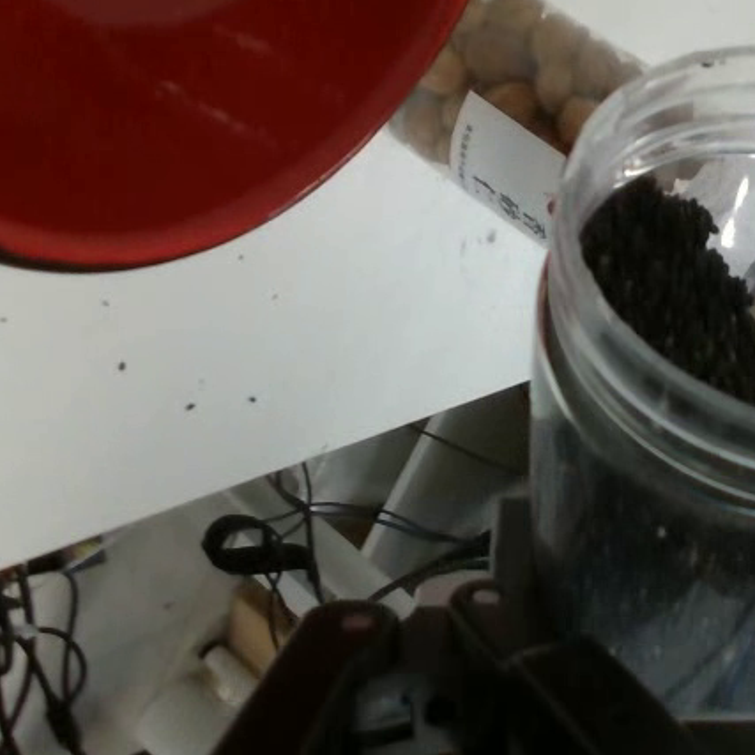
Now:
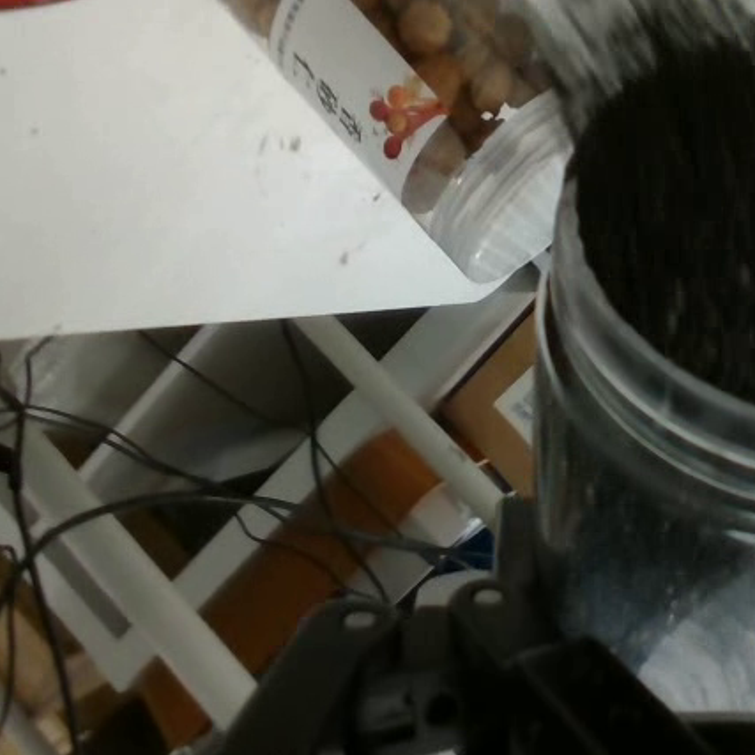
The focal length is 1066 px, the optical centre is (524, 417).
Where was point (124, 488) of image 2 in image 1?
[402, 558]
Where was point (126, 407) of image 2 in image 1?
[391, 483]
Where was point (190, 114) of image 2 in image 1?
[397, 241]
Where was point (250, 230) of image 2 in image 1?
[466, 321]
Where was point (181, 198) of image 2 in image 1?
[404, 312]
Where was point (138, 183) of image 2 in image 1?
[367, 309]
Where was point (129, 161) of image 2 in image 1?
[356, 294]
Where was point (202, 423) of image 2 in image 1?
[458, 484]
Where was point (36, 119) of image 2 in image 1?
[277, 283]
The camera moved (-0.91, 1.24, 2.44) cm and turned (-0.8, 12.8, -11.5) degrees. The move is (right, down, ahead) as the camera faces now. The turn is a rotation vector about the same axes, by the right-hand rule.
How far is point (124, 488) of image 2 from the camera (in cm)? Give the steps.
In image 1: (402, 558)
Lens distortion: small
Without the rotation = (402, 558) rotated by (0.8, -12.8, 11.5) degrees = (126, 497)
Shift in y = 497 - 488 = 9 px, too small to triangulate
Estimated depth ≈ 149.2 cm
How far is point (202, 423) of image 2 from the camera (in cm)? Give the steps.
In image 1: (458, 484)
Lens distortion: small
Without the rotation = (458, 484) rotated by (0.8, -12.8, 11.5) degrees = (202, 432)
Shift in y = 432 - 423 = 9 px, too small to triangulate
Estimated depth ≈ 147.0 cm
